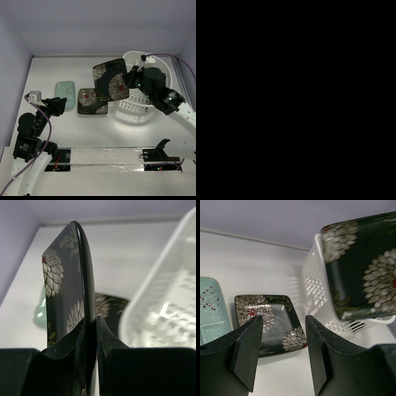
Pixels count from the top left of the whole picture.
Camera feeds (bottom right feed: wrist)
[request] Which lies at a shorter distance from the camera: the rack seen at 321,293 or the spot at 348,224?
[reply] The spot at 348,224 is nearer.
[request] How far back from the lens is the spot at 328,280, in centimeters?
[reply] I'd estimate 32.2 centimeters.
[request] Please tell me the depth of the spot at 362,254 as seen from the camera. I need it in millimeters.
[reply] About 316 millimeters.
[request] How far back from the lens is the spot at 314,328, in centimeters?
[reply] It's roughly 10.7 centimeters from the lens.
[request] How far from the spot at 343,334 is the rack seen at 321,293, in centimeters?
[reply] It comes to 18.9 centimeters.
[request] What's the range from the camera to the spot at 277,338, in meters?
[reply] I'd say 0.441 meters.
